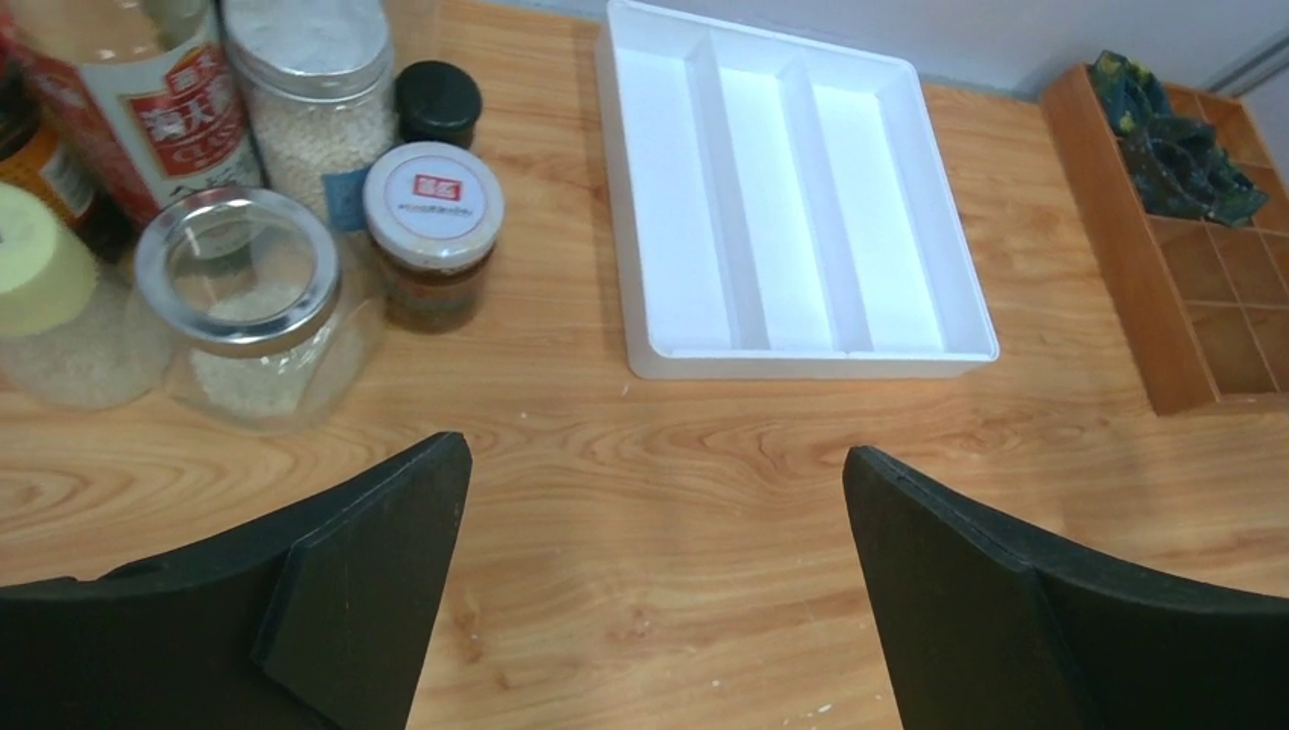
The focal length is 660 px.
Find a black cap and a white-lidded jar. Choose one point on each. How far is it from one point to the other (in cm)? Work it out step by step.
Black cap: pixel (437, 90), depth ≈ 30.6 cm
White-lidded jar: pixel (432, 193), depth ≈ 29.7 cm
Gap across the image ≈ 5.1 cm
Depth gap = 30.6 - 29.7 = 0.9 cm
Straight-line distance = sqrt(gap across the image^2 + depth gap^2) = sqrt(5.1^2 + 0.9^2) = 5.2 cm
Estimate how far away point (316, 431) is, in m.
0.34
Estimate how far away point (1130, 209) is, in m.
0.59
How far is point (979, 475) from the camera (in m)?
0.48
